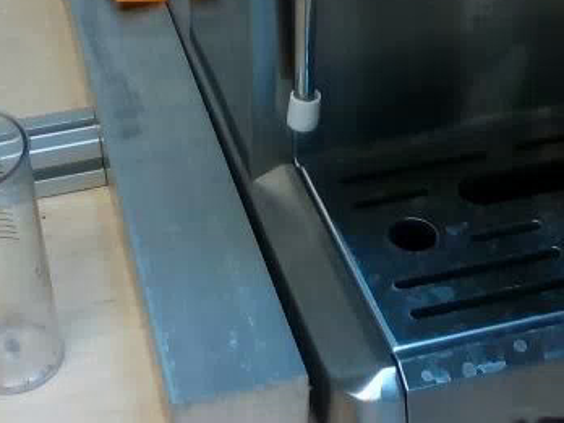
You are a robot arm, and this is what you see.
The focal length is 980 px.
Q1. Camera-to-espresso machine near [525, 277] range? (Unit: centimetres) A rough figure will do. Write numbers in words.
A1. thirty-seven centimetres

Q2. How far into the scene is the spot at [242, 321], counting from the camera? (Unit: centimetres) A rough figure will do. Write numbers in words.
A2. thirty-six centimetres

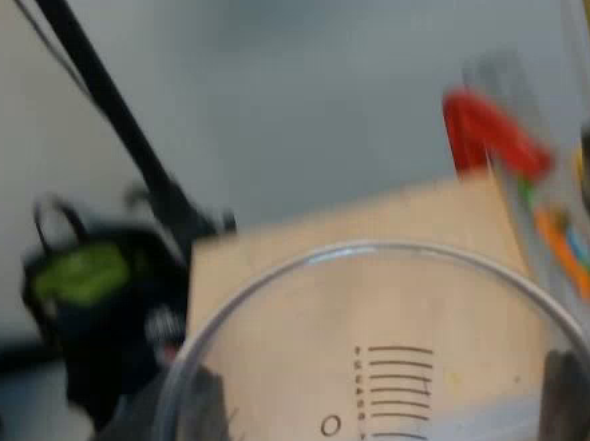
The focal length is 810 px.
Q3. Camera-to-spot at [447, 4] range? (Unit: centimetres) A rough figure will do. Write numbers in words.
A3. one hundred thirteen centimetres

Q4. How far into the scene is the spot at [379, 151], counting from the camera? (Unit: centimetres) A rough figure will do. Write numbers in words.
A4. one hundred thirty-two centimetres

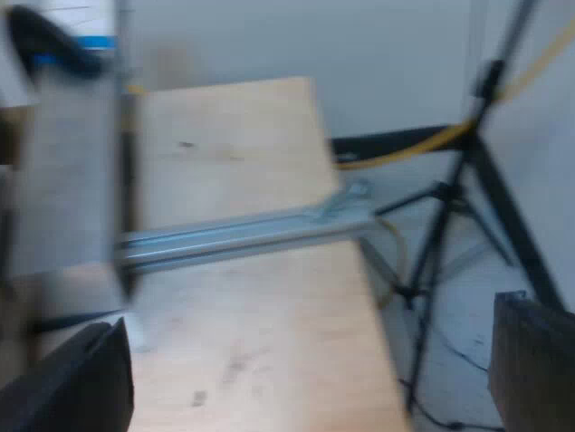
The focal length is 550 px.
Q5. Camera-to-wooden table near [271, 343] range? (Unit: centimetres) A rough figure will do. Write numbers in words.
A5. forty-nine centimetres

Q6. How far into the scene is the spot at [386, 219], counting from the camera? (Unit: centimetres) A rough figure will do. Write numbers in words.
A6. one hundred fifty-eight centimetres

